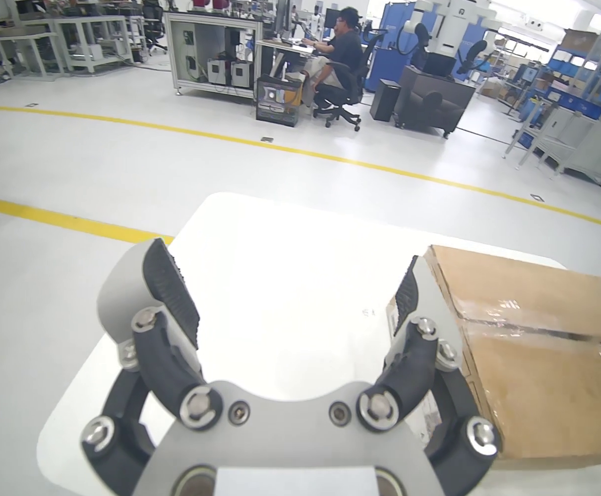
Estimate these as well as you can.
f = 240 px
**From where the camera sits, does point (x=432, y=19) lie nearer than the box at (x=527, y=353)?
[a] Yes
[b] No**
[b] No

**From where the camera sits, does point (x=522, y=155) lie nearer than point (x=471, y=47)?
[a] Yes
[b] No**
[b] No

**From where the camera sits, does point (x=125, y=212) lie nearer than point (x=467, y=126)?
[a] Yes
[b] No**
[a] Yes

